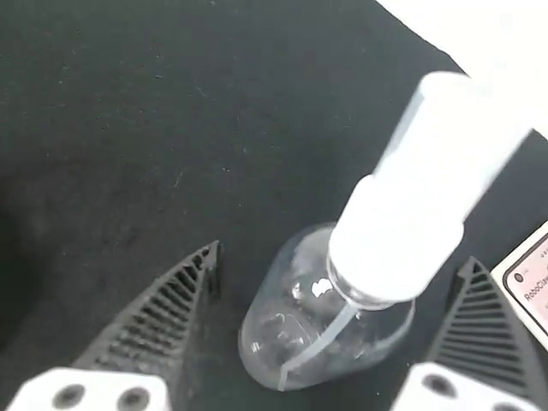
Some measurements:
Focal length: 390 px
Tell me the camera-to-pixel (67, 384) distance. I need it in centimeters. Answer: 7.5
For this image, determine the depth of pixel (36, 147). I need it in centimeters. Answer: 20.9
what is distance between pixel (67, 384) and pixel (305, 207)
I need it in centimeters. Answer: 16.0
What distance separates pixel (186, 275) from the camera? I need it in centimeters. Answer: 11.3
